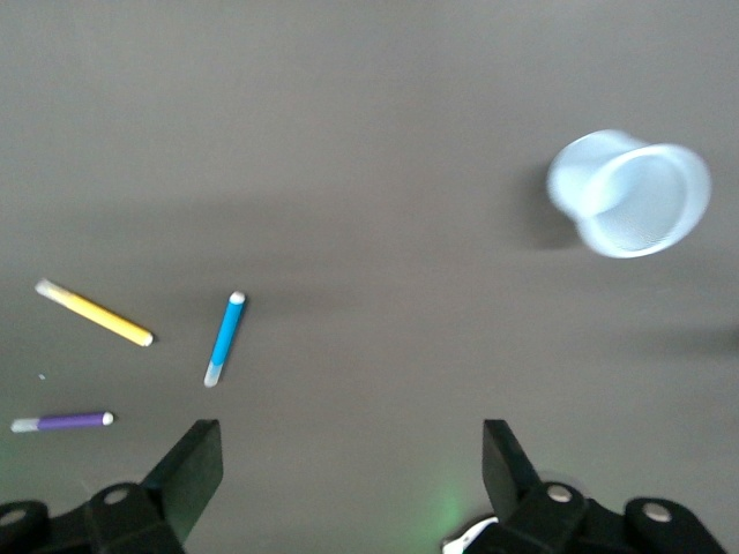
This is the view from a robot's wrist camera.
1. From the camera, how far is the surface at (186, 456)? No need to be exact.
13 cm.
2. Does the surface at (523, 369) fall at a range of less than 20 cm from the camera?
Nope.
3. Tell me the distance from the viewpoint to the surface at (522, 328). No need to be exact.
51 cm.
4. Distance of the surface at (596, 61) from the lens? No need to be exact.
39 cm.
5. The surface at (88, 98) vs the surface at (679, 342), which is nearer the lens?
The surface at (88, 98).
